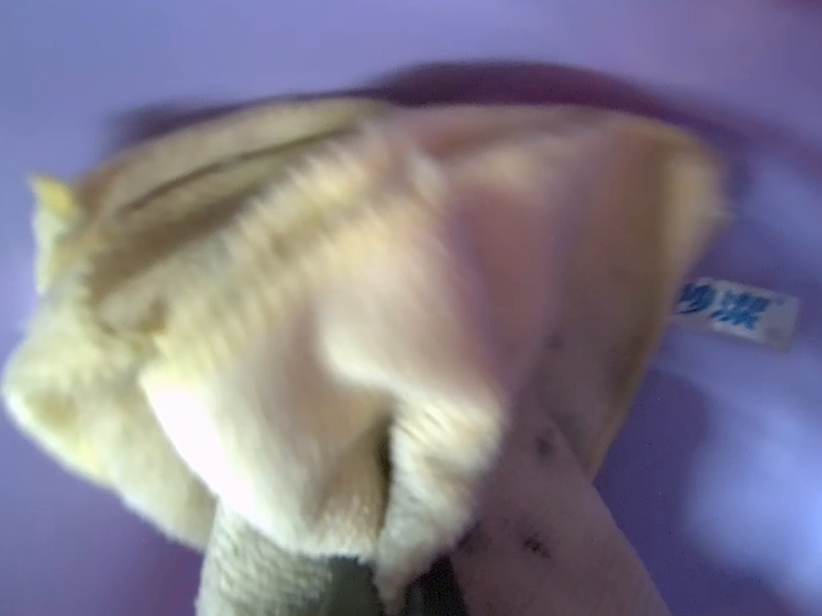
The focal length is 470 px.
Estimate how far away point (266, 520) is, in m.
0.07
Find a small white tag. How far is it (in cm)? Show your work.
Pixel: (720, 306)
Edge pixels: (730, 336), (742, 284)
Apparent size = sqrt((742 - 730)^2 + (336 - 284)^2) = 53 px
True size ≈ 1.5 cm
Depth = focal length * true size / apparent size = 470 * 1.5 / 53 = 13.3 cm
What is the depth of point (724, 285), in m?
0.14
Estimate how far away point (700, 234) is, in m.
0.12
